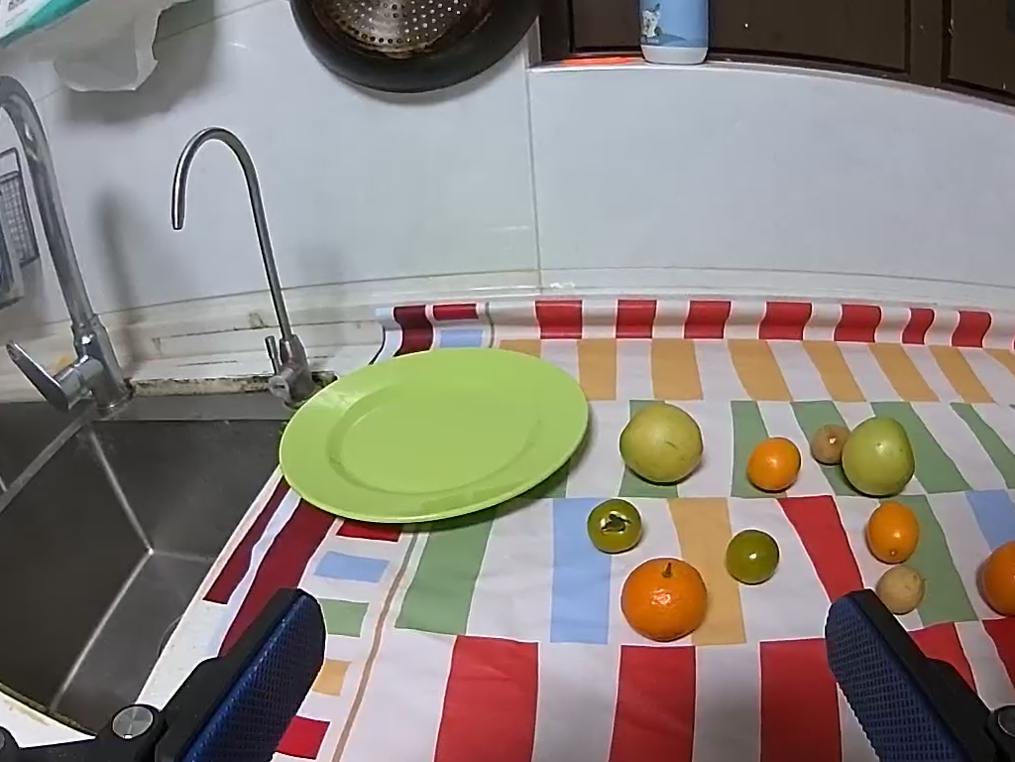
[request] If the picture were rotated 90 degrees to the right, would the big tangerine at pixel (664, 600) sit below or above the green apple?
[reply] Above.
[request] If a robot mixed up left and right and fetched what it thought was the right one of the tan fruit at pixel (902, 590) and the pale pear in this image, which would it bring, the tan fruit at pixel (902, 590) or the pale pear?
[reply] The pale pear.
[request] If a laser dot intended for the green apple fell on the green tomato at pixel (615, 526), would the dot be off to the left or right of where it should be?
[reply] Left.
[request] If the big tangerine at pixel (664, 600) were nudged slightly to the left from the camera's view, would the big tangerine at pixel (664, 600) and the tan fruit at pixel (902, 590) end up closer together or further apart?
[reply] Further apart.
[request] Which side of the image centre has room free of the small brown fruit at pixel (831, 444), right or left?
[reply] Left.
